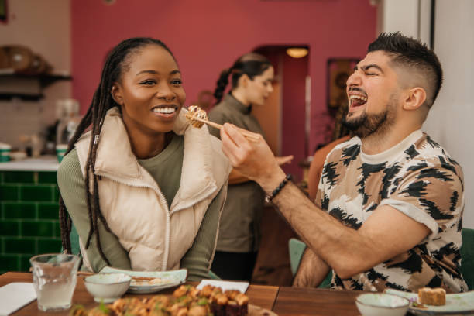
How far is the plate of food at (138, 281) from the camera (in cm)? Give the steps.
Endpoints: (100, 272), (187, 274)
True size ≈ 22.1 cm
Apparent size = √((187 − 100)² + (274 − 272)²) = 87 px
Focal length ≈ 500 px
Depth = focal length × true size ÷ apparent size = 500 × 22.1 ÷ 87 = 127.0 cm
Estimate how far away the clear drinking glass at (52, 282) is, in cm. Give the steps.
Endpoints: (54, 253), (54, 311)
True size ≈ 12.6 cm
Apparent size = 311 − 253 = 58 px
Depth = focal length × true size ÷ apparent size = 500 × 12.6 ÷ 58 = 108.6 cm
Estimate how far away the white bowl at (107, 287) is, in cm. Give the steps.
Endpoints: (84, 283), (130, 283)
True size ≈ 10.5 cm
Apparent size = 130 − 84 = 46 px
Depth = focal length × true size ÷ apparent size = 500 × 10.5 ÷ 46 = 114.1 cm
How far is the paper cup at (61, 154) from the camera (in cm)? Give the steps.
Endpoints: (60, 144), (60, 162)
True size ≈ 12.8 cm
Apparent size = 162 − 144 = 18 px
Depth = focal length × true size ÷ apparent size = 500 × 12.8 ÷ 18 = 355.6 cm
